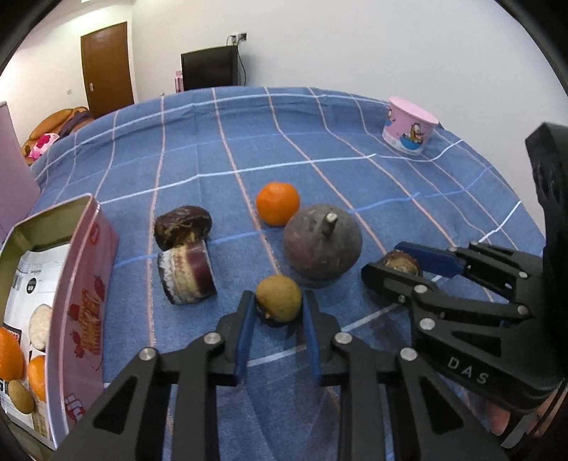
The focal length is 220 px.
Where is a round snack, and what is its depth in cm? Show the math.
Position in the image: (279, 295)
Opposite edges: (278, 275), (278, 322)
Size in the image = 322 - 275 = 47 px
True size ≈ 2.5 cm
Depth = focal length * true size / size in the image = 220 * 2.5 / 47 = 11.7 cm
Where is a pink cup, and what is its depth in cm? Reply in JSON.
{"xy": [409, 125], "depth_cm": 27.8}
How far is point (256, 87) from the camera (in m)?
0.303
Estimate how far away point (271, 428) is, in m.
0.079
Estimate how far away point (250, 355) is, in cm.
10.7
